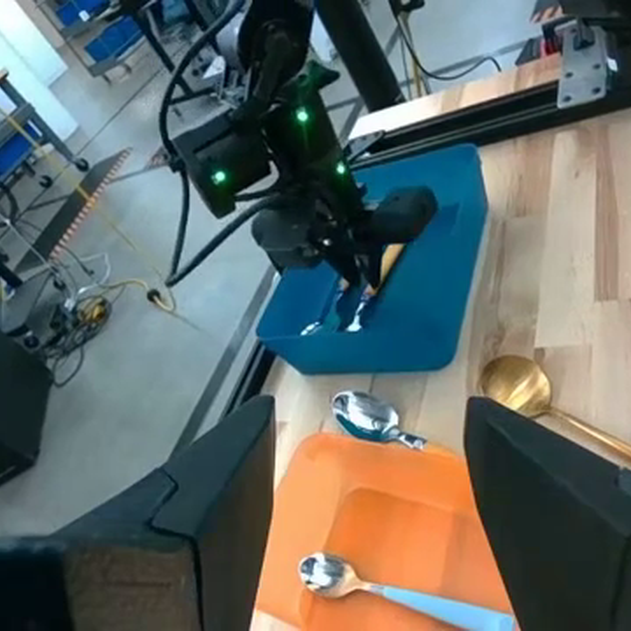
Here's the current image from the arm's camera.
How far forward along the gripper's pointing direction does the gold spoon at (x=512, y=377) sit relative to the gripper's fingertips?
approx. 29.1 centimeters
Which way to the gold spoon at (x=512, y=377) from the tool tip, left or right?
right
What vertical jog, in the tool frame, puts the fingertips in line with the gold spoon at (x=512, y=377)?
13.1 centimeters down
